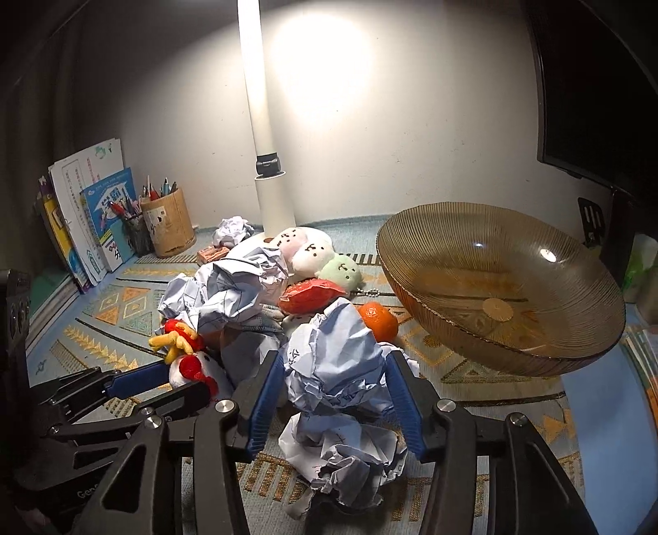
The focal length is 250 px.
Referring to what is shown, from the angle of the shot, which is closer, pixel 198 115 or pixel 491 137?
pixel 491 137

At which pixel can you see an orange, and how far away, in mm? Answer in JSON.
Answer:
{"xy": [377, 321], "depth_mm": 193}

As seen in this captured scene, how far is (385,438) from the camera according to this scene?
0.391 ft

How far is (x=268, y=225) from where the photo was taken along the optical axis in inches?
14.00

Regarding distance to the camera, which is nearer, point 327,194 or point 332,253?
point 332,253

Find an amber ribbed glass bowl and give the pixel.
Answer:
[567,350]

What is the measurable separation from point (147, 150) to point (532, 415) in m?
0.745

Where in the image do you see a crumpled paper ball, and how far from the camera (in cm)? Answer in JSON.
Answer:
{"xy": [333, 362], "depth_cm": 10.5}

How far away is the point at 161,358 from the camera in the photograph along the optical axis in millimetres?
220

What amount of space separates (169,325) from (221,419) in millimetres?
135

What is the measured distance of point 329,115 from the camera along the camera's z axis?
0.312 m

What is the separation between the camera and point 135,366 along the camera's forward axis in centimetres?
20.9

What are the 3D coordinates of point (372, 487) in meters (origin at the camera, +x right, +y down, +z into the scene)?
(0.021, 0.101, 0.101)

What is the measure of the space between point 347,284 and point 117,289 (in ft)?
1.427

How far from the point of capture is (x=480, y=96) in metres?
0.236

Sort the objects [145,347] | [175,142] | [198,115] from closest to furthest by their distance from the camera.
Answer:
[145,347]
[198,115]
[175,142]

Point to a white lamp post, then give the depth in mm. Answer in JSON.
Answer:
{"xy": [269, 194], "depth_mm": 323}

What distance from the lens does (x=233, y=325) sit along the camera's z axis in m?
0.154

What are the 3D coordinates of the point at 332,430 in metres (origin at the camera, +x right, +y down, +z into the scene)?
(0.000, 0.071, 0.117)

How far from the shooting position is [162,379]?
15.5cm

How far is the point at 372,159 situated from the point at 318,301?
0.260 metres
